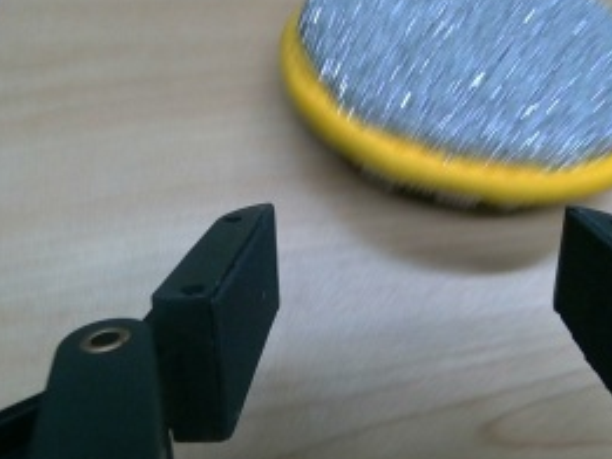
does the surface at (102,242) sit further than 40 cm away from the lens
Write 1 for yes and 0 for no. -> 0
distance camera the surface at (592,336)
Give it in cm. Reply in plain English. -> The surface at (592,336) sits 8.1 cm from the camera.
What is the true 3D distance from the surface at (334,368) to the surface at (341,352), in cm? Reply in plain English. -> The straight-line distance between the surface at (334,368) and the surface at (341,352) is 0.5 cm.
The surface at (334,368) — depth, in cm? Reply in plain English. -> Measured from the camera, the surface at (334,368) is 12.6 cm away.
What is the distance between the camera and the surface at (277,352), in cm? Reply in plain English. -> The range from the camera to the surface at (277,352) is 12.9 cm.
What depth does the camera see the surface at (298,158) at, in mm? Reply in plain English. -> The distance between the lens and the surface at (298,158) is 160 mm.
